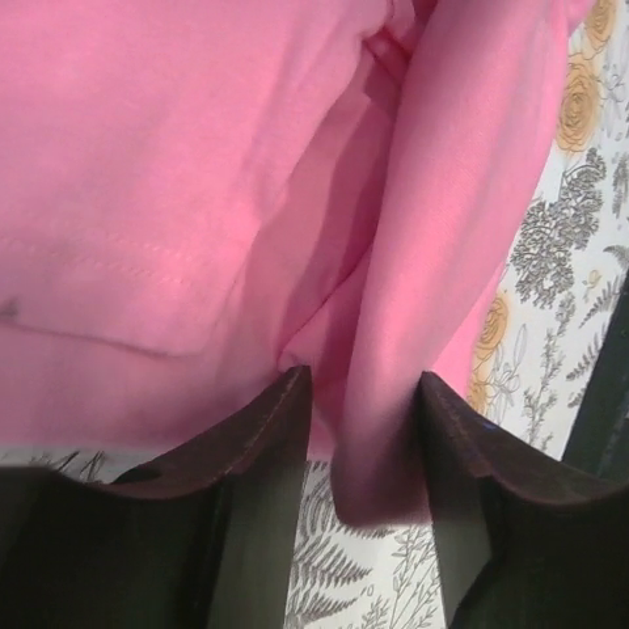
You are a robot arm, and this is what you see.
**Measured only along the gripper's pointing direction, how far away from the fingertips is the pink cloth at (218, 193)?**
18 millimeters.

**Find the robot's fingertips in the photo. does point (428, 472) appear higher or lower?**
Lower.

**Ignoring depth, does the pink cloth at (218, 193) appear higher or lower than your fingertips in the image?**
Higher.

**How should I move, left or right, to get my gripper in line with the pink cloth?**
Left.

